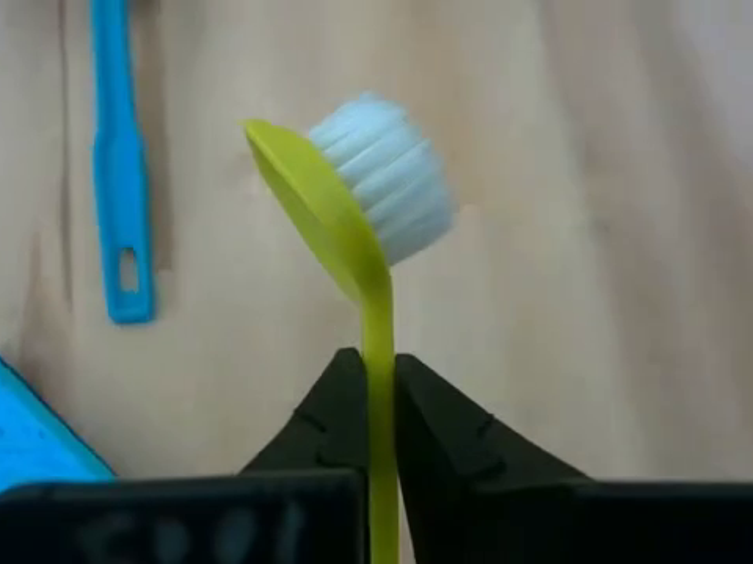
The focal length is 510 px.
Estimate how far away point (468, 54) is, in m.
0.247
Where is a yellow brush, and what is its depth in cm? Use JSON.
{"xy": [353, 179], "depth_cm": 10.8}
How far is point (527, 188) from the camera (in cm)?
23.3
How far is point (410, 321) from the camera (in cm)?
21.8
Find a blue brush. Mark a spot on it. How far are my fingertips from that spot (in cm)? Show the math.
Where the fingertips would meet: pixel (385, 374), depth ≈ 11.0 cm
Blue brush: pixel (120, 154), depth ≈ 22.1 cm
Ahead = object depth − fingertip depth = 22.1 − 11.0 = 11.1 cm
Right of the fingertips ≈ -10.6 cm
Down from the fingertips ≈ -7.7 cm
Distance = √(ahead² + right² + down²) = √(11.1² + (-10.6)² + (-7.7)²) = 17.2 cm
